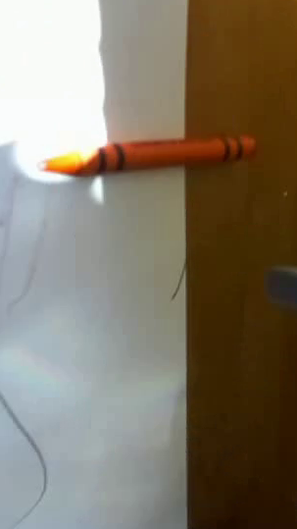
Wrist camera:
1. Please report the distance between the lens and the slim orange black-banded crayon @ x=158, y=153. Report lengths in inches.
approx. 8.1 inches
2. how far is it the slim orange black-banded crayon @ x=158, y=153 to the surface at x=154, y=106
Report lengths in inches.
approx. 0.5 inches
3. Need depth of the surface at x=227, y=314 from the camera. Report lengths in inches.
approx. 10.6 inches
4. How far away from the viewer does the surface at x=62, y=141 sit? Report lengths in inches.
approx. 7.2 inches
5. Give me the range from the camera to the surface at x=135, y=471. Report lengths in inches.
approx. 10.2 inches
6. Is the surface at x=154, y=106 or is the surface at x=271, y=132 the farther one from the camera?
the surface at x=271, y=132
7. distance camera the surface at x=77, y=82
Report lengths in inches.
approx. 7.0 inches
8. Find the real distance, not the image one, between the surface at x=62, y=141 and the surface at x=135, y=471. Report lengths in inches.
approx. 5.1 inches
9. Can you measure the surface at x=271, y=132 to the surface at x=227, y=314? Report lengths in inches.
approx. 2.7 inches
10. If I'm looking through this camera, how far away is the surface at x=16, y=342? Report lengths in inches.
approx. 7.7 inches
